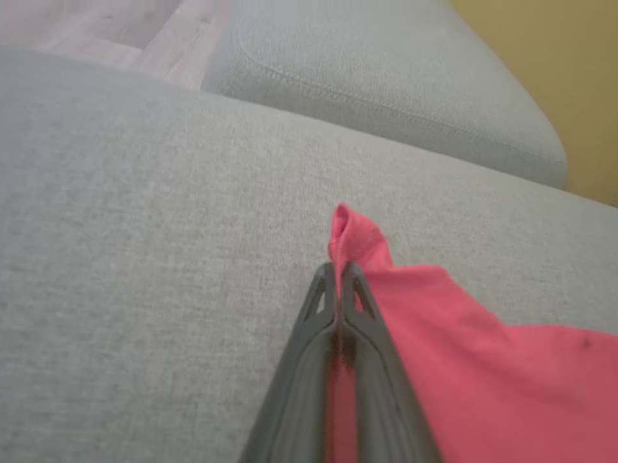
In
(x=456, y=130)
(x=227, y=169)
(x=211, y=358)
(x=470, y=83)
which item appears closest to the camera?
(x=211, y=358)

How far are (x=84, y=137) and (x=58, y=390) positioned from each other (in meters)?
0.124

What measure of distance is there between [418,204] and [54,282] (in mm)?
182

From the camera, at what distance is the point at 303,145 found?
0.211 metres

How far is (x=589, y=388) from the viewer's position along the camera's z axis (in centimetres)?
12.8

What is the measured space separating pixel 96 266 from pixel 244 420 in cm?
7.8

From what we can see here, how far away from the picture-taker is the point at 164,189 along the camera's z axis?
0.154 metres

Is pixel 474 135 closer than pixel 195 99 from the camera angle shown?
No

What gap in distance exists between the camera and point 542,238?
0.207 meters

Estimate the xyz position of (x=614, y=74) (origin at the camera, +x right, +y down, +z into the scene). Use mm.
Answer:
(505, -264, 465)

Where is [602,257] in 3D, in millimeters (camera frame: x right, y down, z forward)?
(224, 19, 214)

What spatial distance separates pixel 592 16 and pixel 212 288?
2.624ft

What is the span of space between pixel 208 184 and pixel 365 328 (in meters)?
0.118

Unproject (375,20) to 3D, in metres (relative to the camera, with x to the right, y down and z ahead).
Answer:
(0.100, -0.316, 0.469)

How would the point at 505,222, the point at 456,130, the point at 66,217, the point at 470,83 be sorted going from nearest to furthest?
1. the point at 66,217
2. the point at 505,222
3. the point at 456,130
4. the point at 470,83

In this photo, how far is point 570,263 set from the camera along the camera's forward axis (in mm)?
195

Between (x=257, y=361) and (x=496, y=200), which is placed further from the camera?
(x=496, y=200)

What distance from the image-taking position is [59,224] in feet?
0.424

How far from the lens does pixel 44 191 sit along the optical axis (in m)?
0.138

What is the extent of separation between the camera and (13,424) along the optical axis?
8.6cm

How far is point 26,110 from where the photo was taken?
169 mm

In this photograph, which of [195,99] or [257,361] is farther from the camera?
[195,99]

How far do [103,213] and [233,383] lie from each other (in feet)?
0.293
